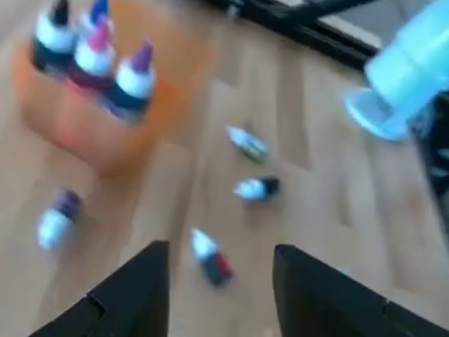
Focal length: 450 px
Which ways, and how much each, should the gripper shift so its fingertips land on the bottle at (54, 33)? (Unit: cm)
Answer: 11 centimetres to the left; 5 centimetres up; 26 centimetres forward
Determine if the end effector, advanced 50 centimetres along its pointing direction, would still be short of the orange tray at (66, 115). Answer yes or no.
Answer: no
Estimate how far the orange tray sits to the left or right of the gripper tips. (Unit: cm)
Answer: 11 centimetres to the left
